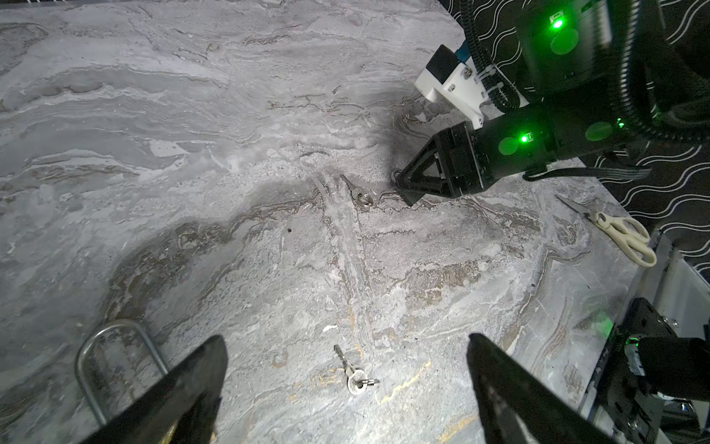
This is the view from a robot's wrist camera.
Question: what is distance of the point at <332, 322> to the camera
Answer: Roughly 25.0 cm.

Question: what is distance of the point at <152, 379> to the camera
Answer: Roughly 19.5 cm.

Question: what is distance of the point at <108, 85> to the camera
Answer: Roughly 27.5 cm.

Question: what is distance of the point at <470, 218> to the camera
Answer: Roughly 35.8 cm.

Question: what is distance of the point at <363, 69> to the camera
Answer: Roughly 41.4 cm.

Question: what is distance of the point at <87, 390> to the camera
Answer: Roughly 17.9 cm.

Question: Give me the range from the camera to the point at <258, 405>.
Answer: Roughly 20.8 cm.

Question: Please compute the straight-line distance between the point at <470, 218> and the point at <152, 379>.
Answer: Roughly 38.4 cm.

